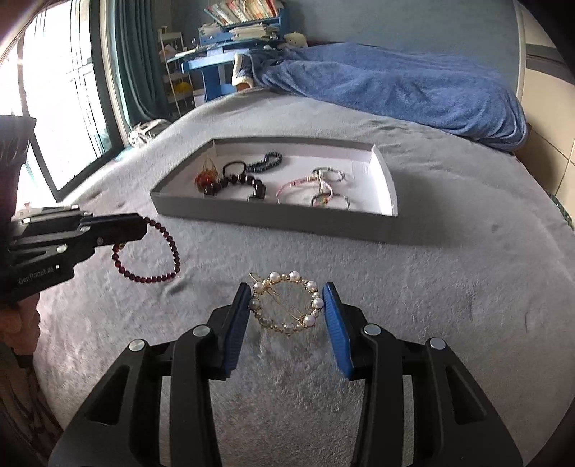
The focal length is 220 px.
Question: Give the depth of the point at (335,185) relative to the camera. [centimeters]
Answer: 29.3 centimeters

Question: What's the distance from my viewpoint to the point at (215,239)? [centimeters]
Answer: 22.9 centimeters

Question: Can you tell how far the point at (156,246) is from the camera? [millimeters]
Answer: 226 millimeters

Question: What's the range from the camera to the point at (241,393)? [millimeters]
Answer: 120 millimeters

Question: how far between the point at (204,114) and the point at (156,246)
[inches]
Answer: 22.1 inches

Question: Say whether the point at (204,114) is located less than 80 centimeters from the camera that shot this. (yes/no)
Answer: yes

